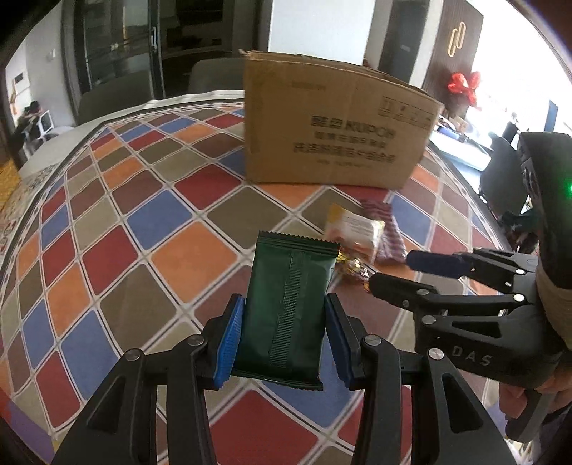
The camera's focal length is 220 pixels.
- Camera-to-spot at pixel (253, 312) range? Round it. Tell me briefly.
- Close to 11 centimeters.
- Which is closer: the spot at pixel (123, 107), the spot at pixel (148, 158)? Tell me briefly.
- Looks like the spot at pixel (148, 158).
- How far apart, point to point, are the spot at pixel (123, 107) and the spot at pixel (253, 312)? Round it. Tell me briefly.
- Approximately 90 centimeters.
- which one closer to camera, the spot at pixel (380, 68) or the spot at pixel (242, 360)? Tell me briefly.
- The spot at pixel (242, 360) is nearer.
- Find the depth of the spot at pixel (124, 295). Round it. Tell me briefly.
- The depth is 16 centimeters.
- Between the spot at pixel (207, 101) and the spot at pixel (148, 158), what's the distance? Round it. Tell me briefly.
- Straight line: 30 centimeters.
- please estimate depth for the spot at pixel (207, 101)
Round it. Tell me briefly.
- Looks like 47 centimeters.
